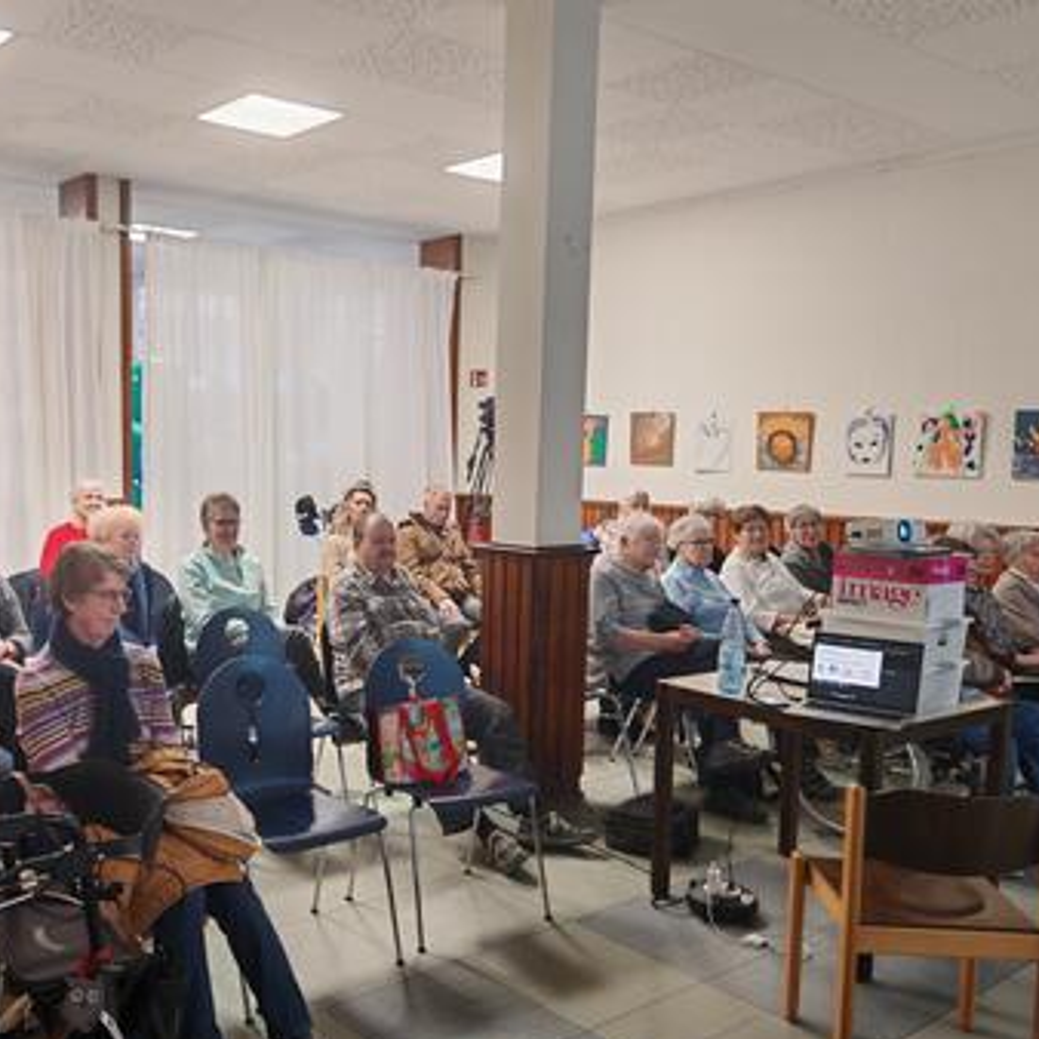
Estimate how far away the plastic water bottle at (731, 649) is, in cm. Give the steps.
Edge pixels: (733, 602), (731, 697)
Real size ≈ 27.8 cm
Size in the image = √((733 - 731)² + (697 - 602)²) = 95 px
Focal length ≈ 1140 px
Distance = focal length · real size / size in the image = 1140 · 27.8 / 95 = 333.6 cm
